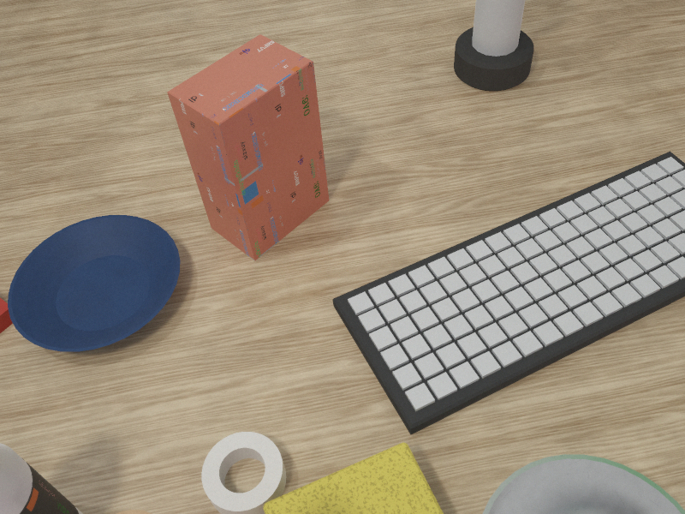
> How far off is the spot at pixel (606,271) from whoever took this picture, in centimeters?
approx. 54.9 cm
> Would you say the plate near (93,283) lies more than 30 cm from where the camera is?
yes
> Distance from camera to the keyboard near (522,293): does it exceed 20 cm?
yes
> Give me the depth of the box near (254,142). In centimeters, please.
approx. 51.8 cm
> Tell me the distance from the viewpoint to the spot at pixel (675,245). In centimeters, please.
approx. 56.2 cm
> In the actual world, the spot at pixel (675,245) is how far from the plate near (93,283), in centimeters?
approx. 50.1 cm
> What is the range offset of the spot at pixel (433,340) behind the spot at pixel (378,493), in centimeters?
approx. 9.2 cm
> What's the camera's distance to the spot at pixel (520,278), in centimeters?
approx. 55.0 cm
